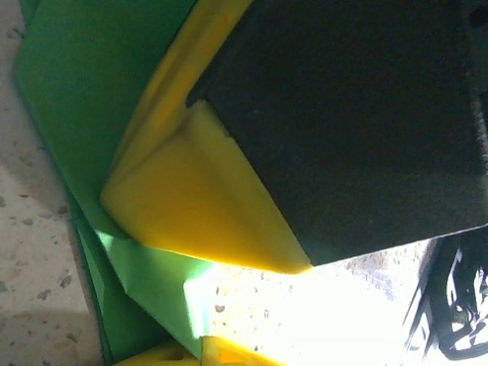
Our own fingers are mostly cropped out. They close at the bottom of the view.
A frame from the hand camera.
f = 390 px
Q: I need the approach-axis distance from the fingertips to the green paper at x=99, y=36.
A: about 2.1 centimeters
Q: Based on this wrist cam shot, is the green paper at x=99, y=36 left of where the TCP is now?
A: yes
